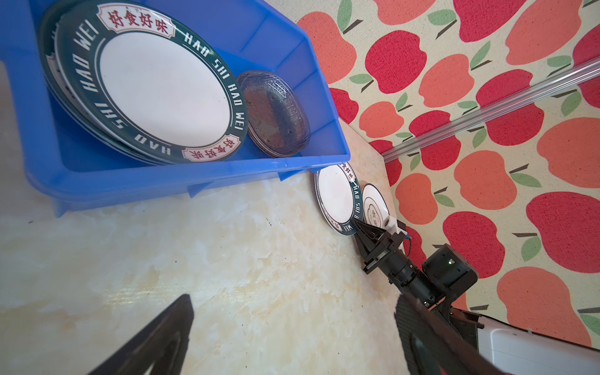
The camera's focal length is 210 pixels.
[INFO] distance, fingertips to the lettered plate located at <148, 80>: 10.4 in.
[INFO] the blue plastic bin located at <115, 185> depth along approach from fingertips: 1.8 in.
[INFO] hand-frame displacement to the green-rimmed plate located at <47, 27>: 7.7 in left, then 4.6 in up, then 5.6 in forward.
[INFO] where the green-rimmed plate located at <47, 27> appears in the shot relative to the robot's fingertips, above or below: Above.
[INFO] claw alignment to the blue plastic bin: 3.9 in left, then 1.3 in up.
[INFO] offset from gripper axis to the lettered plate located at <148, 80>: 6.3 in left, then 3.1 in up.
